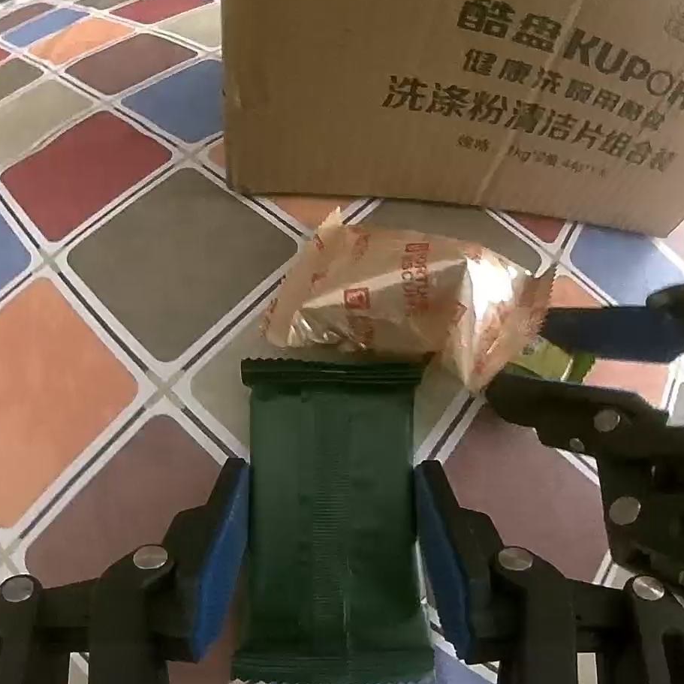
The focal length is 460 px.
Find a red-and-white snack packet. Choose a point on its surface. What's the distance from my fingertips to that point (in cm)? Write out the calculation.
Where the fingertips would meet: at (330, 475), depth ≈ 13.1 cm
Red-and-white snack packet: at (393, 293), depth ≈ 12.2 cm
Ahead = object depth - fingertip depth = 12.2 - 13.1 = -0.9 cm
Right of the fingertips ≈ 1.7 cm
Down from the fingertips ≈ -5.1 cm
Straight-line distance = sqrt(ahead^2 + right^2 + down^2) = sqrt((-0.9)^2 + 1.7^2 + (-5.1)^2) = 5.5 cm
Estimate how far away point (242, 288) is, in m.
0.16
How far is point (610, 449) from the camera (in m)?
0.09
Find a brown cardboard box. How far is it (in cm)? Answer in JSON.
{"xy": [493, 25], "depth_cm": 10.6}
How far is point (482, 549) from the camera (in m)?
0.08
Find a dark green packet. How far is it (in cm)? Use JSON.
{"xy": [335, 612], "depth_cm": 10.4}
